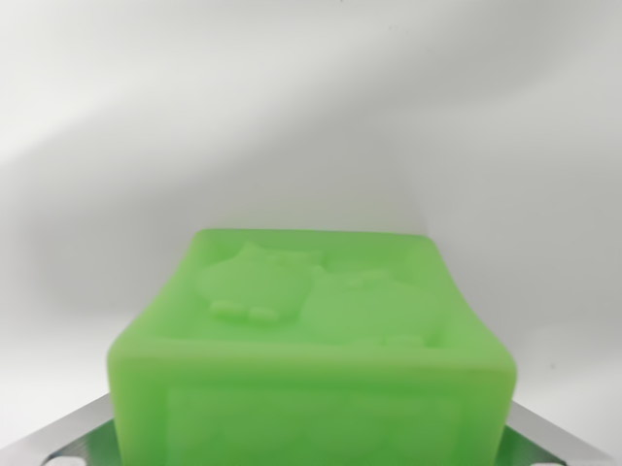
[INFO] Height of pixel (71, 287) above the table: 0.0 centimetres
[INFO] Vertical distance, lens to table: 10.7 centimetres
